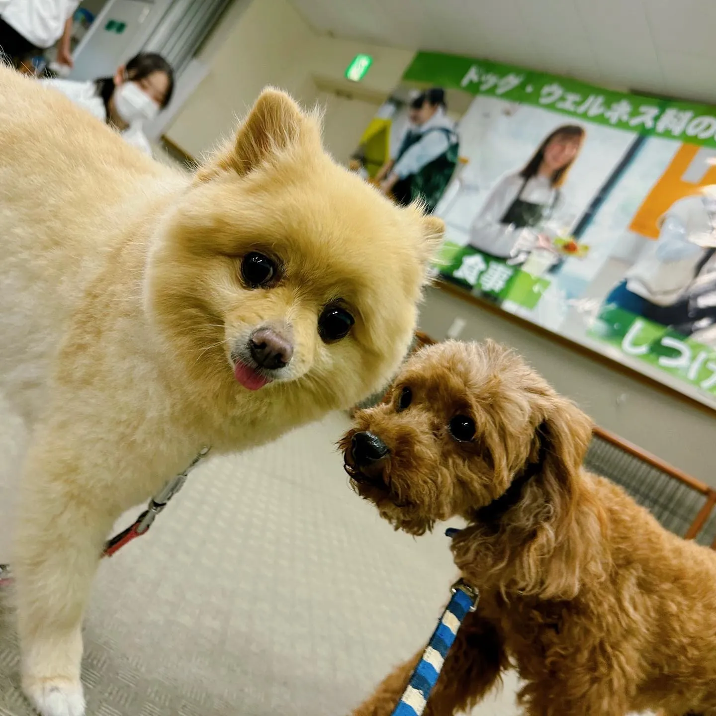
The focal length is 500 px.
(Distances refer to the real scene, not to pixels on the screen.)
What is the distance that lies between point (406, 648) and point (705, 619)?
2.75 feet

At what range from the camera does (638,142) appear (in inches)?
129

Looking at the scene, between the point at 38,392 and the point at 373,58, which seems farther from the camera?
the point at 373,58

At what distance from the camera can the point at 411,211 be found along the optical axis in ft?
3.45

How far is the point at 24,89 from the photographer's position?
1.07m

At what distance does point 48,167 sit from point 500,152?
11.8ft

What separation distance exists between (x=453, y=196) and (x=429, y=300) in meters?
0.86

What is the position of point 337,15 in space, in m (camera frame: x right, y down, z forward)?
(-0.21, -3.51, 5.13)

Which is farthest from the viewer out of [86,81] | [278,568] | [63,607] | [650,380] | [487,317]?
[86,81]

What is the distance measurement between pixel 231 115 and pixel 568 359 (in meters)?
4.54

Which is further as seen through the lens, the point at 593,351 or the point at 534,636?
the point at 593,351

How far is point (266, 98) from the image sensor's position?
92 cm

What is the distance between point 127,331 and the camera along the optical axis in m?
0.84

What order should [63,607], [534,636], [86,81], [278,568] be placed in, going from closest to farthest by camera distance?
[63,607]
[534,636]
[278,568]
[86,81]

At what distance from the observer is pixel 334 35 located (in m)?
5.48

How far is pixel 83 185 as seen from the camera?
0.98 metres

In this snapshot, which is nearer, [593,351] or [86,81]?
[593,351]

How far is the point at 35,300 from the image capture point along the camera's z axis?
3.05 feet

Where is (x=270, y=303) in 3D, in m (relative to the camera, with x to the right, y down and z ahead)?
(-0.13, -0.08, 0.75)

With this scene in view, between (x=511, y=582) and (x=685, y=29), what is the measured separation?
3.43 m

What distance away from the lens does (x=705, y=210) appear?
2.86 meters

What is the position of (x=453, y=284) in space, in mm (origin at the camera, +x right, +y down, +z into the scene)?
(725, -555, 3793)

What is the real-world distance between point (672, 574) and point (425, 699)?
0.65 meters
